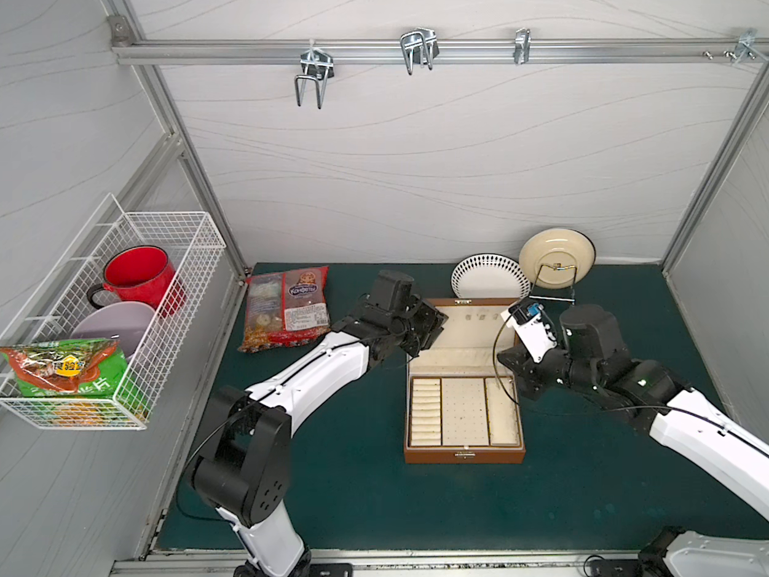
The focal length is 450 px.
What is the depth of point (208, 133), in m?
0.96
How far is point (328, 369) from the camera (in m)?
0.57
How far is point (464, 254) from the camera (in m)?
1.21
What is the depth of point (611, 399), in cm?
55.0
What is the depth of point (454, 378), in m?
0.94
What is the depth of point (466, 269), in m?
1.21
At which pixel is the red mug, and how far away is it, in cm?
(139, 273), 66.3 cm
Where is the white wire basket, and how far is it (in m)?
(97, 346), 0.558 m
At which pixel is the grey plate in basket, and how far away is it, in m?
(126, 322), 0.665 m
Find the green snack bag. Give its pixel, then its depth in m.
(86, 380), 0.545 m
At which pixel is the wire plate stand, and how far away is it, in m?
(531, 294), 1.133 m
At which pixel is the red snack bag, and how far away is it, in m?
(289, 307), 1.091 m
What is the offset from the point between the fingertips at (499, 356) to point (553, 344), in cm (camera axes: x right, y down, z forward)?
7.4, -2.6, -7.0
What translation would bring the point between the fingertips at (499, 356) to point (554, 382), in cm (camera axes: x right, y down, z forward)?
6.6, 2.5, -10.9
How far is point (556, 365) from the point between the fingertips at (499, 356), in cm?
13.4
